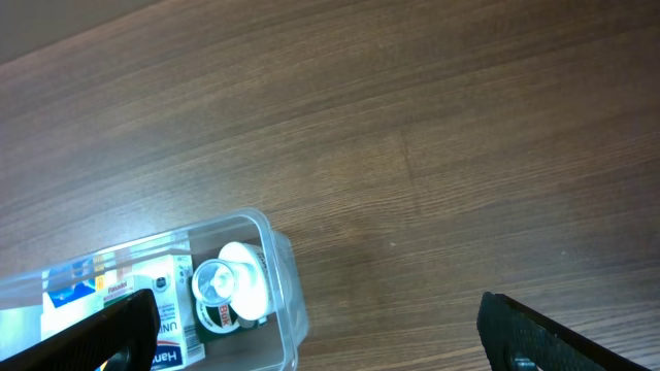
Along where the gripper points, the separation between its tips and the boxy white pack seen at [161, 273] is 7.3 in.
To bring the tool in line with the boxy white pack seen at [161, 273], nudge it left.
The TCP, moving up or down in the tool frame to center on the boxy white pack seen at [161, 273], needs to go 5.6 in down.
